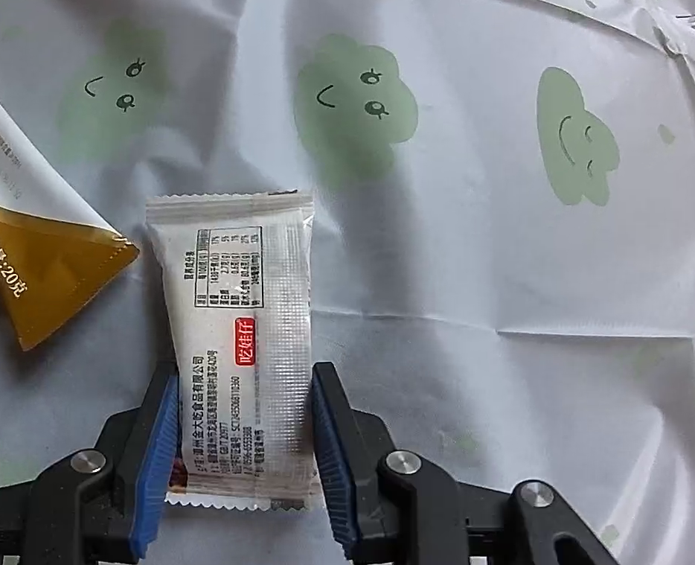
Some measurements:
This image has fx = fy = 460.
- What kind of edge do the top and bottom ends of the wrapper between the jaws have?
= The top and bottom ends of the wrapper have a serrated, zigzag edge.
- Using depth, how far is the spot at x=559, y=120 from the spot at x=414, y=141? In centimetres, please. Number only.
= 7.1
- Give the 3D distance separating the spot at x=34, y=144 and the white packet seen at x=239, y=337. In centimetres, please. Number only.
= 10.6
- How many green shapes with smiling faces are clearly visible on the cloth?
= Three green shapes with smiling faces are clearly visible on the cloth.
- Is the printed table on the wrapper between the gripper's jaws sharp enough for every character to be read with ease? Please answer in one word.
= No
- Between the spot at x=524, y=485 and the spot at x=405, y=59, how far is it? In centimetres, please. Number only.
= 15.2
